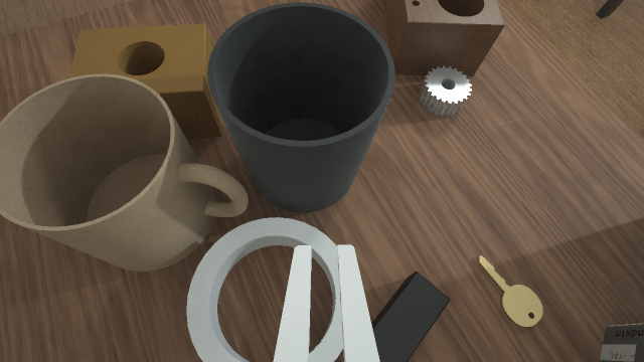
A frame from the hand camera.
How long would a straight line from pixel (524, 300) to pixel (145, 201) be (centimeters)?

24.2cm

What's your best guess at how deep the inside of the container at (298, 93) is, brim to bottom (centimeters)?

10.1cm

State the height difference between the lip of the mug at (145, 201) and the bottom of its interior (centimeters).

8.4cm

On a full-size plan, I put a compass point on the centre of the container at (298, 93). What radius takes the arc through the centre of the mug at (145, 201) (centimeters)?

11.5cm

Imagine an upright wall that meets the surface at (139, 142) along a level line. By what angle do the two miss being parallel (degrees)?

0 degrees

